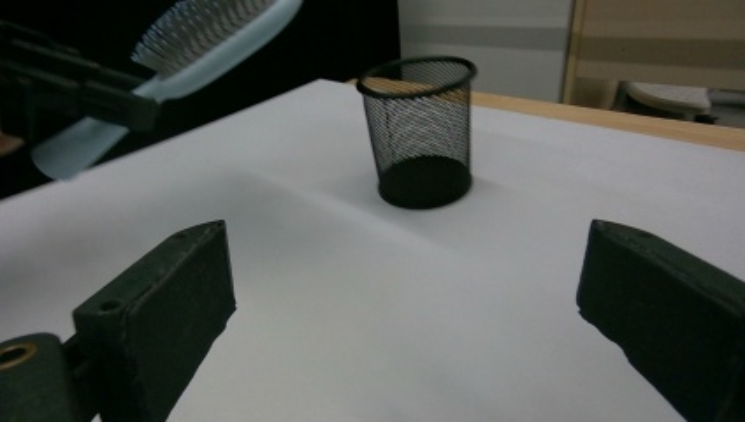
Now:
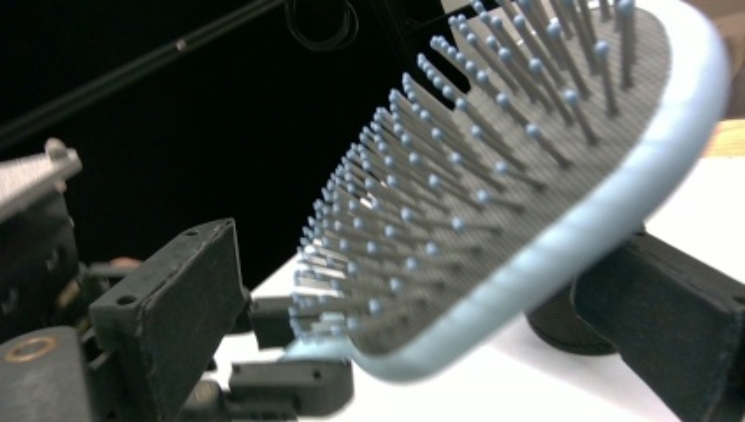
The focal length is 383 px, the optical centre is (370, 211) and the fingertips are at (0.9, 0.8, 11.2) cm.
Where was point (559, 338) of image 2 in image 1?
[396, 197]
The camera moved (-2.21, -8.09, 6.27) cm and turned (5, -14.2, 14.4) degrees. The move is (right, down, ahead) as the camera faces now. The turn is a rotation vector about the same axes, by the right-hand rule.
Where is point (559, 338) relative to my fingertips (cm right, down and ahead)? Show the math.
Match in image 1: (396, 197)
Lens distortion: small
With the camera's turn undone = (396, 197) rotated by (-5, 14.2, -14.4) degrees = (494, 212)
Parallax in y = 212 − 338 = -126 px
Pixels from centre = 212 − 211 = 1 px
Depth = (focal length × move down − pixels from centre × move ahead) / parallax = (383 × (-8.09) − 1 × 6.27) / (-126) = (-3098.47 − 6.27) / (-126) = -3104.74 / (-126) = 24.6 cm
Right of the camera = (x − centre x) × depth / focal length = (559 − 370) × 24.6 / 383 = 12.1 cm
Down from the camera = (y − centre y) × depth / focal length = (338 − 211) × 24.6 / 383 = 8.2 cm
Offset = (right, down, depth) − fingertips = (12.1, 8.2, 24.6) − (0.9, 0.8, 11.2) = (11.2, 7.4, 13.4) cm
Between the fingers? no
